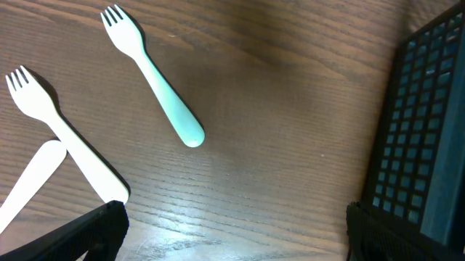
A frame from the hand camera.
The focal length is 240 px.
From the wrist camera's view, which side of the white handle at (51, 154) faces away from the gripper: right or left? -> left
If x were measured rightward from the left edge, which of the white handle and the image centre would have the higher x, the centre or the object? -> the centre
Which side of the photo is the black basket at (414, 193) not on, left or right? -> left
